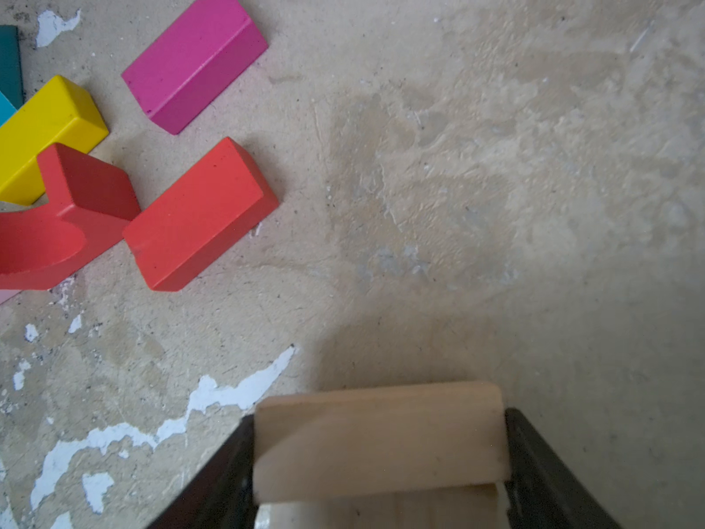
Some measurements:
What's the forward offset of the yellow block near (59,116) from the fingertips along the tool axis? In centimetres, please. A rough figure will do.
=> Roughly 9cm
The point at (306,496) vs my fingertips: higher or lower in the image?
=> Lower
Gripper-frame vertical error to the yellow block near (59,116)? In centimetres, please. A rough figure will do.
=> 8cm up
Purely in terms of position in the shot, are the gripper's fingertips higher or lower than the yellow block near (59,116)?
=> Lower
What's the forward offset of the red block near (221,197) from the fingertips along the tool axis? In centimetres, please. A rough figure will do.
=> Roughly 6cm
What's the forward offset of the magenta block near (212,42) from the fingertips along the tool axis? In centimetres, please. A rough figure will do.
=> Roughly 9cm
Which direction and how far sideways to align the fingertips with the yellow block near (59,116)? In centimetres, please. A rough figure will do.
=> 15cm to the left
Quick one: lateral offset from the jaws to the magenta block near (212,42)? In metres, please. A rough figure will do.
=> 0.07m to the left
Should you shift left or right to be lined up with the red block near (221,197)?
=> Left
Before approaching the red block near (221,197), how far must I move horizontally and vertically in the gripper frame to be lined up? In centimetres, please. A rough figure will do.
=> 6cm to the left, then 6cm up
